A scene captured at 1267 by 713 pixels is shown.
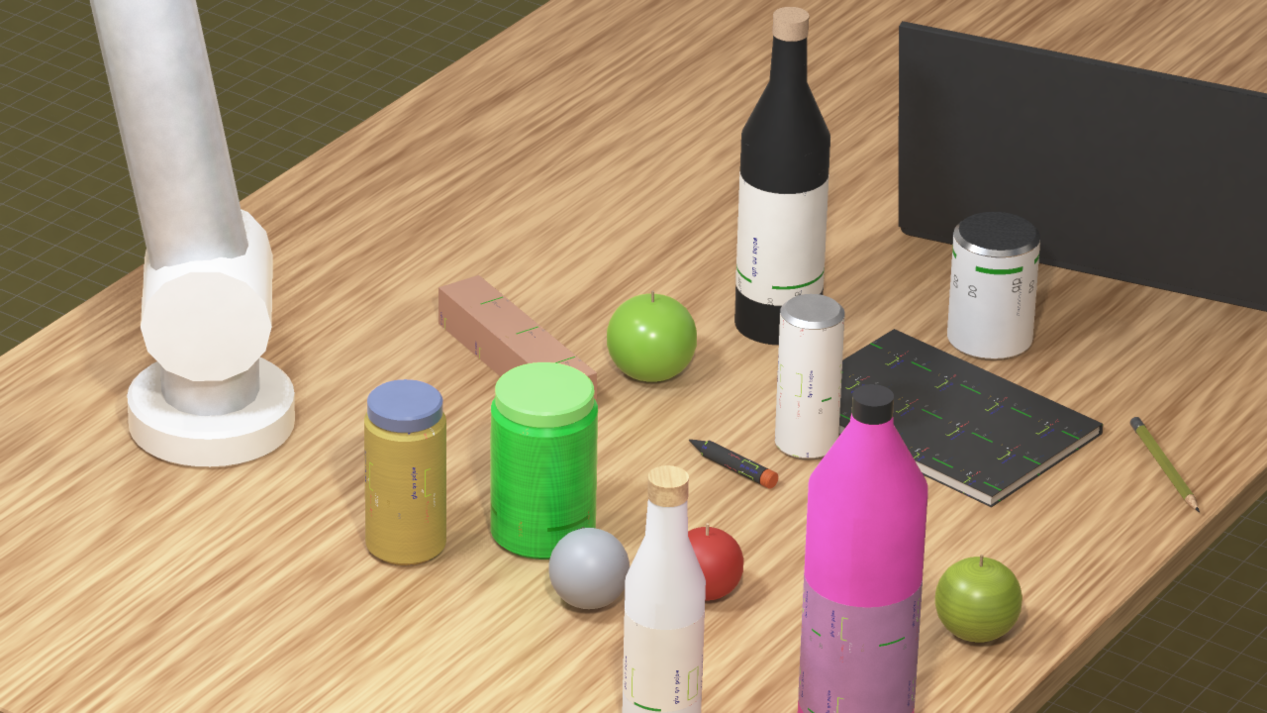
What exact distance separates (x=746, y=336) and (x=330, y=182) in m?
0.456

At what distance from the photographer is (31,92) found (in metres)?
5.728

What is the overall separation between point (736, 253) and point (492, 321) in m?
0.223

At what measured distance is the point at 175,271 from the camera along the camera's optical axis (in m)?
3.766

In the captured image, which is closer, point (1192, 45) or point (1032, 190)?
point (1032, 190)

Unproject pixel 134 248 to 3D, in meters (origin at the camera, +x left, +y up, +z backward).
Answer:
(0.580, 0.126, -5.412)

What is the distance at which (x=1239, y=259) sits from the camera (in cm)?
406.8

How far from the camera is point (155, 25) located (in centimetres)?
365.7

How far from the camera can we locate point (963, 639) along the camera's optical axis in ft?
11.957

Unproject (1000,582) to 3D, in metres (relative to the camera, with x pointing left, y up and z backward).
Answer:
(-0.285, -0.176, -3.623)

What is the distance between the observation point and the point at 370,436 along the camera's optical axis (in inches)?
144.65

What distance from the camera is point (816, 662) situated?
346.5cm

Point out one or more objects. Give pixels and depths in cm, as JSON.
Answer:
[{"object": "jar", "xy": [405, 472], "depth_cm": 367.6}, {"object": "can", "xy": [809, 375], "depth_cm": 382.6}]

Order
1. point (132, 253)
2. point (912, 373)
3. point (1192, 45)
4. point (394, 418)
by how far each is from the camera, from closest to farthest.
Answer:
point (394, 418) → point (912, 373) → point (1192, 45) → point (132, 253)

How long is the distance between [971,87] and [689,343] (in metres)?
0.353

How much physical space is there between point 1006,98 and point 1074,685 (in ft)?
2.837

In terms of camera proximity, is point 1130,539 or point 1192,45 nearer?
point 1130,539

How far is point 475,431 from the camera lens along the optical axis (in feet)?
12.800
